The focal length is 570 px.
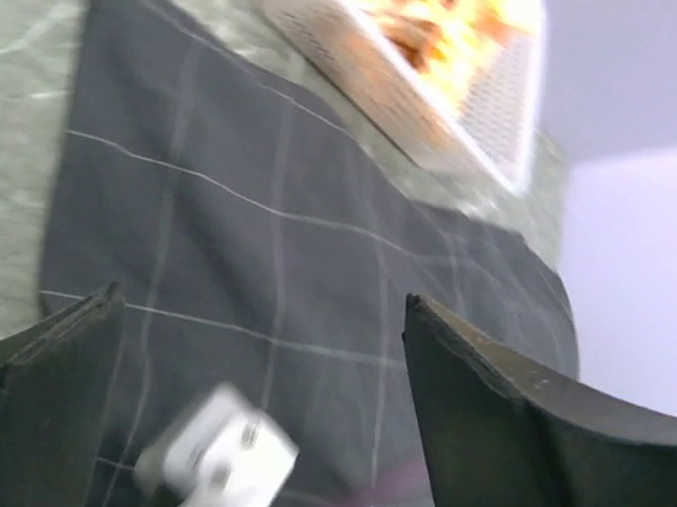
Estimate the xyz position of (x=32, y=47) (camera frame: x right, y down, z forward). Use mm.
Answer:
(-181, -122, 318)

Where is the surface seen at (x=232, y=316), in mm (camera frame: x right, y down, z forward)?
(-71, 42, 379)

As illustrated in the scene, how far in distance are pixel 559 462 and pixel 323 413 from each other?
0.32 meters

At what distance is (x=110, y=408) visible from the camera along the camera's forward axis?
33.2 centimetres

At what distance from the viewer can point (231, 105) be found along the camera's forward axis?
1.302 ft

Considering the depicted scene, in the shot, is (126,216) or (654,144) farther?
(654,144)

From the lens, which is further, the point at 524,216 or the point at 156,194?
the point at 524,216

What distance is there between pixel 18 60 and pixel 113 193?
9.4 centimetres

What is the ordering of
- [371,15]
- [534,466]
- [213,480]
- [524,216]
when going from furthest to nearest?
[524,216] > [371,15] > [213,480] > [534,466]

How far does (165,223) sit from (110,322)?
24.1 cm

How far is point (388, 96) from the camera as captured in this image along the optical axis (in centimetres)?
49.4

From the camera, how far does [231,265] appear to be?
378 mm

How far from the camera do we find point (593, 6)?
0.69 m

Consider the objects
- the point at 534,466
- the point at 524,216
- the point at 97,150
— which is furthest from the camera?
the point at 524,216

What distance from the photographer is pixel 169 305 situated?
36.9cm

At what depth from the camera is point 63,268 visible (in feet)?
1.07

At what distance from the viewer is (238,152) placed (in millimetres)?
393

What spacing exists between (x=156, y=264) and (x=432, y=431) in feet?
0.92

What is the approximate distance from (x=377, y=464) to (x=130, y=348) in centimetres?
18.7

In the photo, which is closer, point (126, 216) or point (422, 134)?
point (126, 216)

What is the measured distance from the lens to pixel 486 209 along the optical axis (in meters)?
0.77

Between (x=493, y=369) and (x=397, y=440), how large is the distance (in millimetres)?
346

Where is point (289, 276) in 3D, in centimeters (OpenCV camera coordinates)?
(-3.4, 1.5, 39.1)
